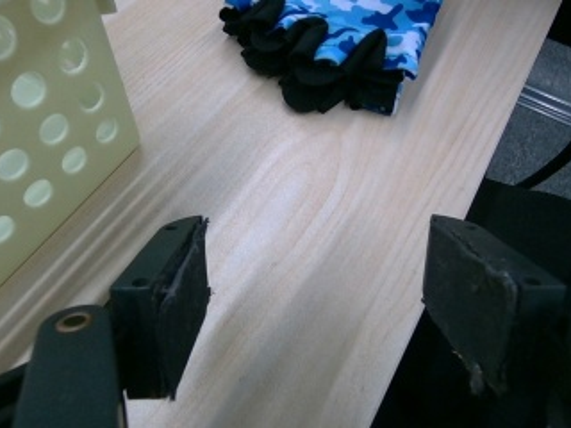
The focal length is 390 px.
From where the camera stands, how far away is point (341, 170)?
15.8 cm

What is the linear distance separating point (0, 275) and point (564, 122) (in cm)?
134.3

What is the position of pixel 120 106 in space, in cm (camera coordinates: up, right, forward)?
(3.7, -5.6, 13.2)

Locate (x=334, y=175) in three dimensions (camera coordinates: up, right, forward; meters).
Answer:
(0.016, 0.020, 0.157)

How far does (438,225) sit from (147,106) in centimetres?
13.3

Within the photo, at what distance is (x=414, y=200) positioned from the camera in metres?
0.154

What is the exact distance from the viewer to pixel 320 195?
152 mm

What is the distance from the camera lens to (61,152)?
0.118 m

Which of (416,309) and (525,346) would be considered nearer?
(525,346)

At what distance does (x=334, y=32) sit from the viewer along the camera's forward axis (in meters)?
0.172

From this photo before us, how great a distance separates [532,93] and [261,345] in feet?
4.332

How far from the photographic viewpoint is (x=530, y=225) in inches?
10.96

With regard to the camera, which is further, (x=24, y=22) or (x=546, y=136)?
(x=546, y=136)

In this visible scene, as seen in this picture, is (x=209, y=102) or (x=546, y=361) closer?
(x=546, y=361)

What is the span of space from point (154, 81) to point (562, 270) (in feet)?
0.918

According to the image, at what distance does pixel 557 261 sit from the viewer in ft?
0.867

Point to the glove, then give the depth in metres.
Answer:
(345, 34), 0.170 metres

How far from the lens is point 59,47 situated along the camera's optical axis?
99 millimetres
